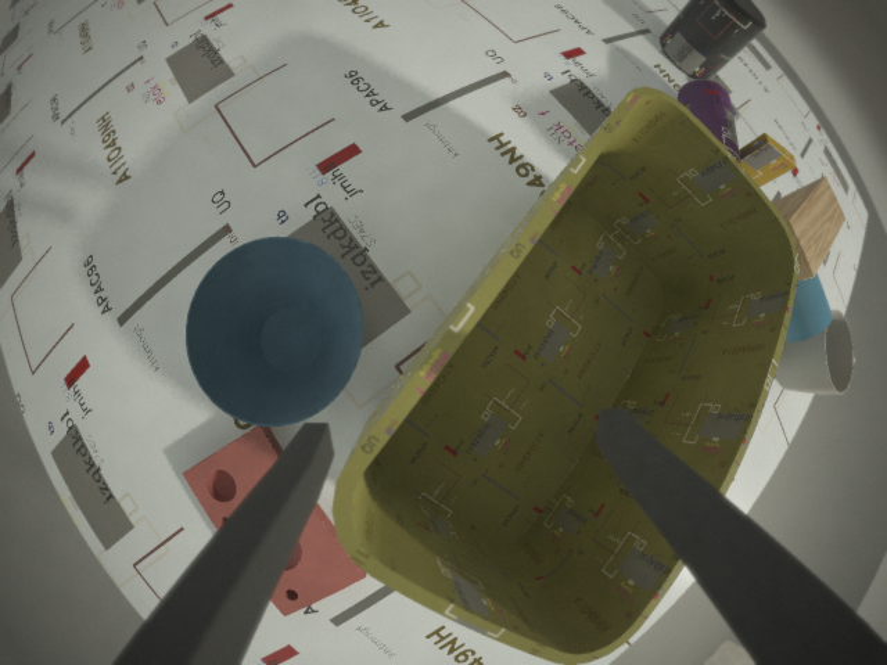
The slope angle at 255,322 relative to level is 53°.
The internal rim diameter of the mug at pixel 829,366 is 2.7 inches.
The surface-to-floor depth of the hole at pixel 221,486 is 0.4 inches.
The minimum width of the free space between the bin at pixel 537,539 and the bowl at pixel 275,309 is 0.7 inches.
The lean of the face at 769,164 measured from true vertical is 0°.
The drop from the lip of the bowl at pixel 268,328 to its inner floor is 1.7 inches.
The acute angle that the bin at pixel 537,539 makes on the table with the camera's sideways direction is 53°.
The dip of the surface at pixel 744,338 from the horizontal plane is 90°.
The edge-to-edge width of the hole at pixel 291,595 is 0.3 inches.
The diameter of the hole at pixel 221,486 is 0.7 inches.
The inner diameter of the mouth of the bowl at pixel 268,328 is 3.3 inches.
